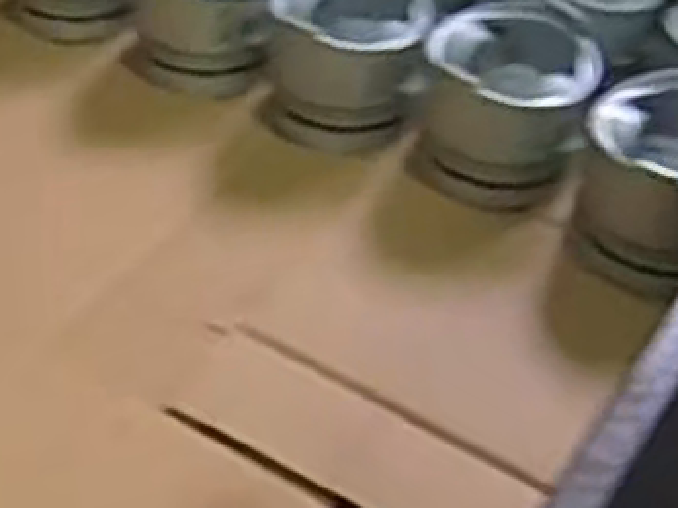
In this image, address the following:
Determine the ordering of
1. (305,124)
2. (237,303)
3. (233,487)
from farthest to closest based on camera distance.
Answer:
(305,124) > (237,303) > (233,487)

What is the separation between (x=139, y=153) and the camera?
0.947 metres

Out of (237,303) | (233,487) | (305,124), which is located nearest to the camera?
(233,487)

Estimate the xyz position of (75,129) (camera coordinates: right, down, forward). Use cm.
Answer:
(-18.3, -8.6, 96.3)

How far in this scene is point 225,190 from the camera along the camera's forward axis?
91.6 centimetres

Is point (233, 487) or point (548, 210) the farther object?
point (548, 210)

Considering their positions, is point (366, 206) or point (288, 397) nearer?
point (288, 397)

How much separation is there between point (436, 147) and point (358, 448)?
23.2cm

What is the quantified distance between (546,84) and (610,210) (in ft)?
0.277

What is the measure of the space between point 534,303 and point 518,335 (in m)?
0.026

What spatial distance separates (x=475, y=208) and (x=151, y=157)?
222 millimetres

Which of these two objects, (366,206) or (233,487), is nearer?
(233,487)

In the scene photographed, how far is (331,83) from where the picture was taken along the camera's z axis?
0.901 m

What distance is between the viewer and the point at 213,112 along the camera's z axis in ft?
3.187

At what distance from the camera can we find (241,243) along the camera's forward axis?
880 millimetres

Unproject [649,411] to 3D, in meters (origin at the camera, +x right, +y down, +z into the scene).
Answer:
(0.123, 0.062, 0.568)

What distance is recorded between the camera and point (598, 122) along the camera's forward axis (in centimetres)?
84.6

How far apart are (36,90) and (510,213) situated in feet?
1.145

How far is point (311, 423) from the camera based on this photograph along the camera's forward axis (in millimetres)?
763

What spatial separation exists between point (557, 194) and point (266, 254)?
0.606 ft

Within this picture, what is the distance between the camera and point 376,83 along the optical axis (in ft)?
2.891

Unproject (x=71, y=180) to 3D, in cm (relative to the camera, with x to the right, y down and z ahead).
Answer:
(-18.0, -4.9, 93.4)

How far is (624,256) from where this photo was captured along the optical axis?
0.856m
